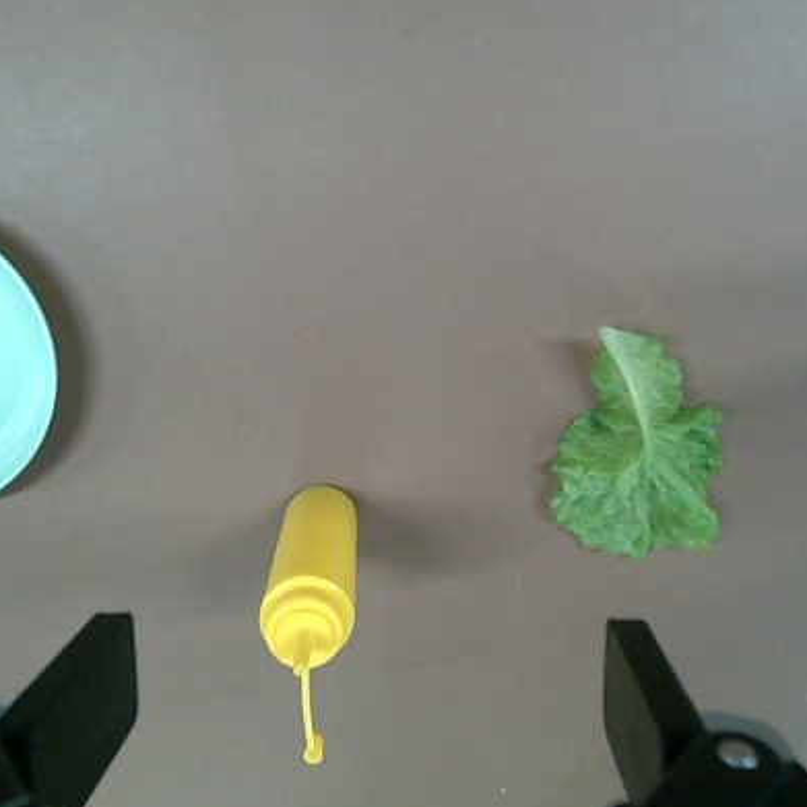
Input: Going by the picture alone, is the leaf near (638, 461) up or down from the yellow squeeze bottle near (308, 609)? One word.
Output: Up.
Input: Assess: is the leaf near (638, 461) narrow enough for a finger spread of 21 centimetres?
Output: Yes.
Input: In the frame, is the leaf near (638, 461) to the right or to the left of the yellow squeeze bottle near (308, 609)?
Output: Right.
